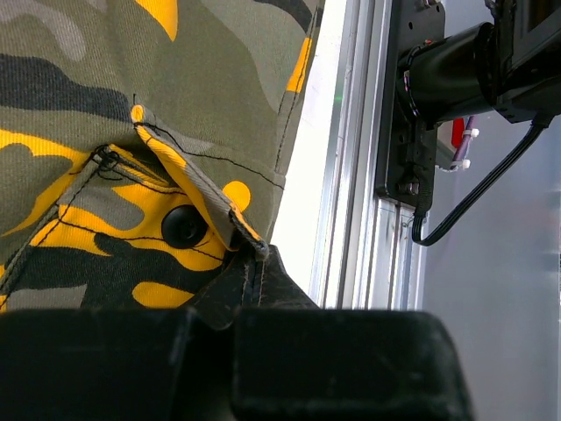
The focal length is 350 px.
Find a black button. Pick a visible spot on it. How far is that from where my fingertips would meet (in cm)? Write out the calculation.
Where the fingertips would meet: pixel (261, 252), depth ≈ 14.9 cm
Black button: pixel (185, 226), depth ≈ 14.0 cm
Ahead = object depth - fingertip depth = 14.0 - 14.9 = -0.9 cm
Right of the fingertips ≈ -3.1 cm
Down from the fingertips ≈ -1.2 cm
Straight-line distance = √(ahead² + right² + down²) = √((-0.9)² + (-3.1)² + (-1.2)²) = 3.4 cm
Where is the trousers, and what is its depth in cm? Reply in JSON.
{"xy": [106, 97], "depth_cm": 11.2}
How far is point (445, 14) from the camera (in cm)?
33.1
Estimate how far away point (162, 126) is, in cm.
13.0
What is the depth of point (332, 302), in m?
0.23
